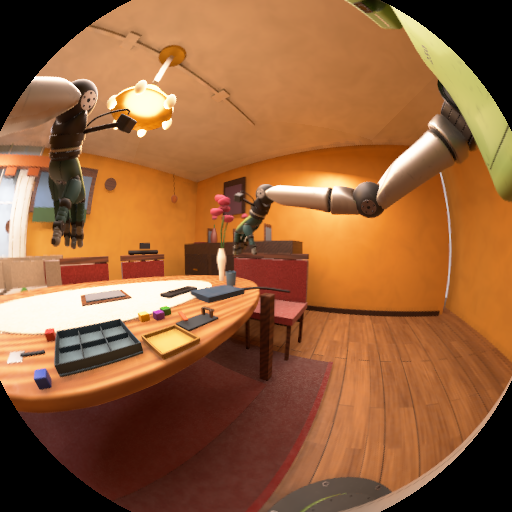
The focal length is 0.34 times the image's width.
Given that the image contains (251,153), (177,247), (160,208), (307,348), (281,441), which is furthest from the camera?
(177,247)

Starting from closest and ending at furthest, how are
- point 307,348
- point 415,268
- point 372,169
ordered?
1. point 307,348
2. point 415,268
3. point 372,169

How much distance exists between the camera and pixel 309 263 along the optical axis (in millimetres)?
2612

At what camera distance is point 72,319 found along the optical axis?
30.7cm

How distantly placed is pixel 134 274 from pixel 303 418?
1.721m

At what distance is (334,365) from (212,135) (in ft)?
10.427

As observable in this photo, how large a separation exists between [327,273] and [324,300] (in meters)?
0.434

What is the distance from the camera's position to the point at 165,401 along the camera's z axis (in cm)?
69.7

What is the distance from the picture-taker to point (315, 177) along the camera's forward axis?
2481 mm

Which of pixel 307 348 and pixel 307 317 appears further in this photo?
pixel 307 317

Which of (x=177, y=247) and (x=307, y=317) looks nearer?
(x=307, y=317)

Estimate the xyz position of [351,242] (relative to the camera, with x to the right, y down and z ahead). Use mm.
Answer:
(1410, -199, 2261)

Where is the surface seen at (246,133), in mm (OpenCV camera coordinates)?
(-140, -1809, 2085)

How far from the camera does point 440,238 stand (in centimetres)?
146.8

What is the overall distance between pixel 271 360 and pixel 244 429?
0.536 meters

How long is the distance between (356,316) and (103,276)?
10.016 ft

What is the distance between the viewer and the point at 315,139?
2.130 meters

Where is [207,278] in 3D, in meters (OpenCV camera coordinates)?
(-0.392, 0.182, 1.341)

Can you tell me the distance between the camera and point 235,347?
1.506 m

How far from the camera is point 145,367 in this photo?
243 mm

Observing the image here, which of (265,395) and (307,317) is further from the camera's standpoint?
(307,317)

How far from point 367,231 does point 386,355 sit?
170.6cm

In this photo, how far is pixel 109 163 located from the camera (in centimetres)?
198.1
